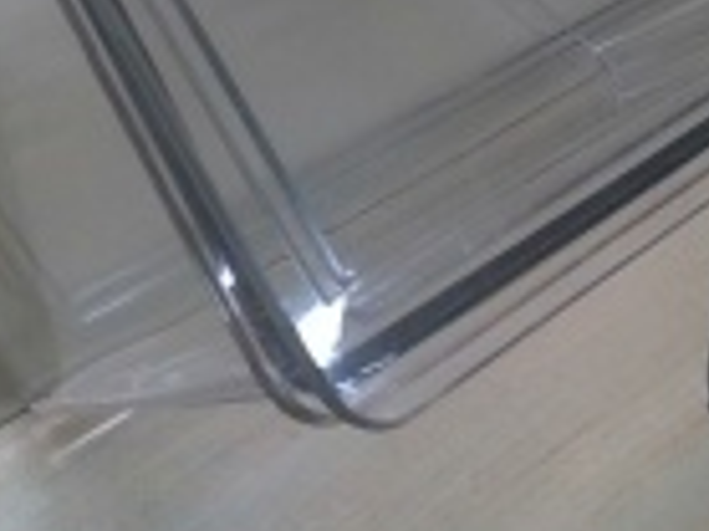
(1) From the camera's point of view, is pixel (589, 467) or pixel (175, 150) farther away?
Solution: pixel (589, 467)
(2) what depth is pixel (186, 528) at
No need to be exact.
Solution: 0.15 m
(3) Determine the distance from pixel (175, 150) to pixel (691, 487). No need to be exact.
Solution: 0.12 m
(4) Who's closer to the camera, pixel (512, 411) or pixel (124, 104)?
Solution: pixel (124, 104)
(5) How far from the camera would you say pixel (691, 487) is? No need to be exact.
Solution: 0.17 m
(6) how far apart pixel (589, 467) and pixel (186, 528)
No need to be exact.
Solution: 0.06 m
